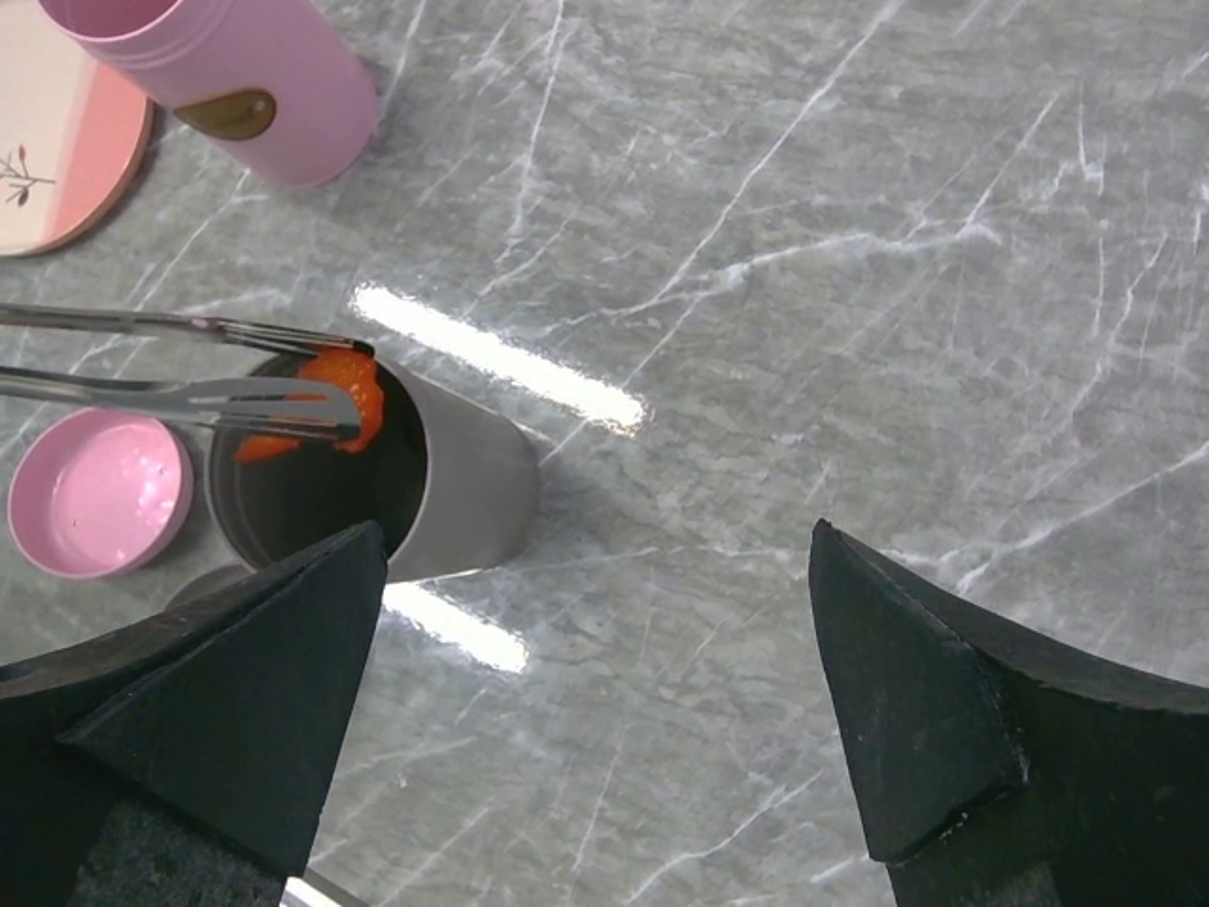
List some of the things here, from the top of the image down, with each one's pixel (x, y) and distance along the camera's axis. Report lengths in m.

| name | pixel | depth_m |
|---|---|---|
| pink cup | [272, 84] | 0.409 |
| pink and white plate | [74, 133] | 0.527 |
| small pink bowl | [101, 492] | 0.486 |

